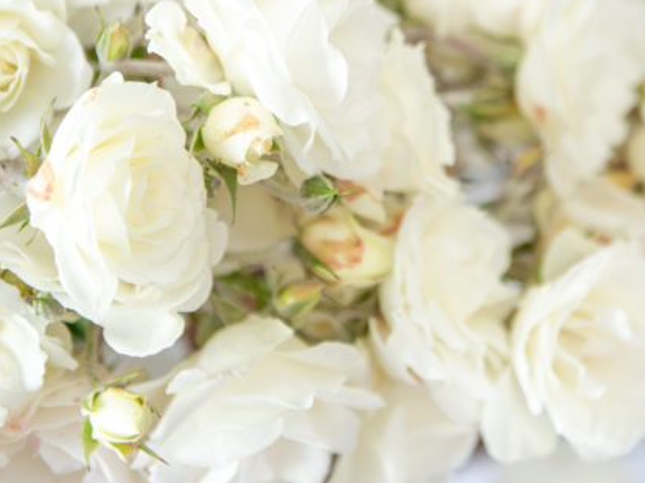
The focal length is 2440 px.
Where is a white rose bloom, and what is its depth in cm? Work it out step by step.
Position in the image: (126, 215)
Edge pixels: (104, 81), (149, 351)
Apparent size = √((149 − 104)² + (351 − 81)²) = 274 px
Physical size ≈ 6.5 cm
Distance from the camera = focal length × physical size / apparent size = 2440 × 6.5 / 274 = 57.9 cm
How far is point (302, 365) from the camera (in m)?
0.616
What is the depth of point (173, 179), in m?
0.579
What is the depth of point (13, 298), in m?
0.588
